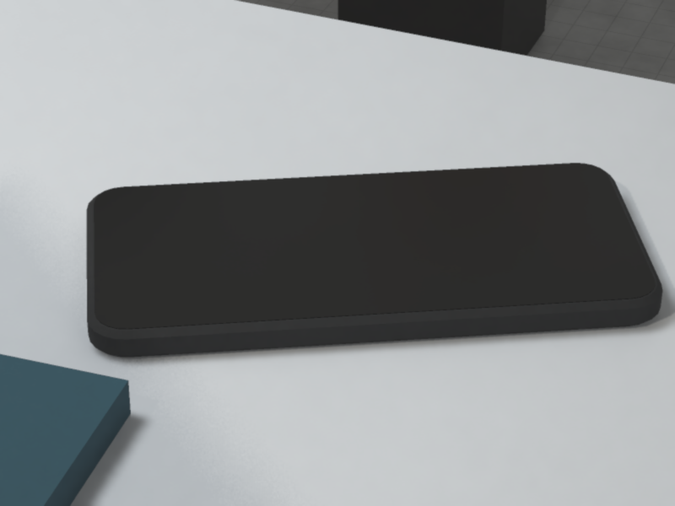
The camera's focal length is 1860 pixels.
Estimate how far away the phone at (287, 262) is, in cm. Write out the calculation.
Real size ≈ 14.2 cm
Opposite edges: (87, 274), (641, 241)
Size in the image = sqrt((641 - 87)^2 + (274 - 241)^2) = 555 px
Depth = focal length * real size / size in the image = 1860 * 14.2 / 555 = 47.6 cm
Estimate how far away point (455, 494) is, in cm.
41.2
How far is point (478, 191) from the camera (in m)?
0.502
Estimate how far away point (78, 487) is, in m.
0.410
